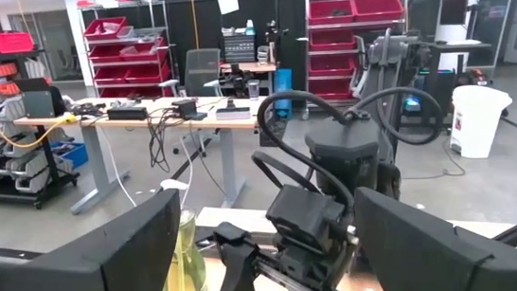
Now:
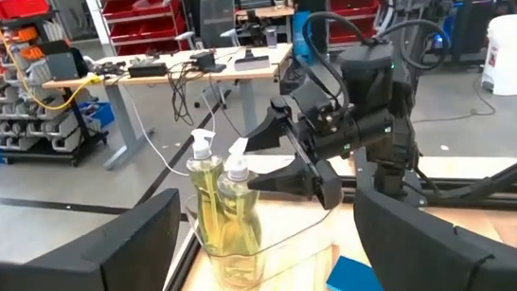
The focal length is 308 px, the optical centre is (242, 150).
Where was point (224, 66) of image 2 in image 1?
[206, 115]
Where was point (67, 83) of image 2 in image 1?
[41, 121]
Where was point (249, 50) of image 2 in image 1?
[231, 101]
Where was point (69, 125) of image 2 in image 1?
[37, 164]
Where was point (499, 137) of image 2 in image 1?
[471, 198]
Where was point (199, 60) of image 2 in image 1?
[180, 107]
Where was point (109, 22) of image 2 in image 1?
[95, 65]
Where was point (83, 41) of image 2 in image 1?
[67, 81]
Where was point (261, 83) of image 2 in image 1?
[242, 134]
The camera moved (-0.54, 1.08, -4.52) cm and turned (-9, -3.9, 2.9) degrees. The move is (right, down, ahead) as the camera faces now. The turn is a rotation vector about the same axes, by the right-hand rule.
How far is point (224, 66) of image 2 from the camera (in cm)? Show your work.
Same point in image 1: (206, 115)
Lens distortion: small
Corrected for the turn = (206, 115) rotated by (9, 3.9, -2.9) degrees = (223, 66)
Disparity in x = 223 - 224 = -1 px, too small to triangulate
Estimated depth ~ 191.9 cm
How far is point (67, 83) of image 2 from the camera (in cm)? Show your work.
Same point in image 1: (41, 121)
Lens distortion: small
Corrected for the turn = (41, 121) rotated by (9, 3.9, -2.9) degrees = (63, 83)
Disparity in x = 63 - 67 = -4 px, too small to triangulate
Estimated depth ~ 222.5 cm
